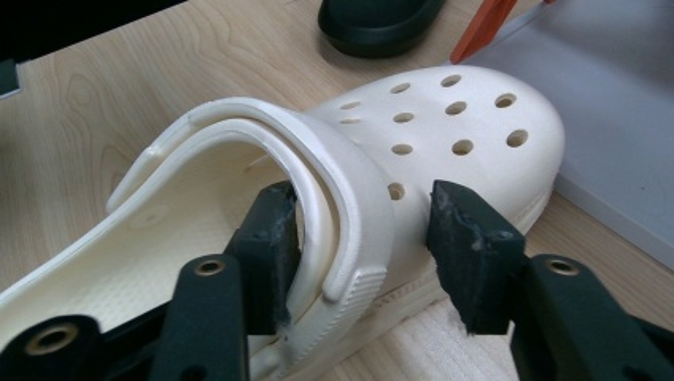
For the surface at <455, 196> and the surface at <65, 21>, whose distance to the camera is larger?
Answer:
the surface at <65, 21>
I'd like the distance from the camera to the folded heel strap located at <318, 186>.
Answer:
83 millimeters
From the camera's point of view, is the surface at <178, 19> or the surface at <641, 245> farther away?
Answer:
the surface at <178, 19>
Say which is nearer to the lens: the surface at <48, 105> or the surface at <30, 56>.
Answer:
the surface at <48, 105>
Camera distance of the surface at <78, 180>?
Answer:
218 millimeters
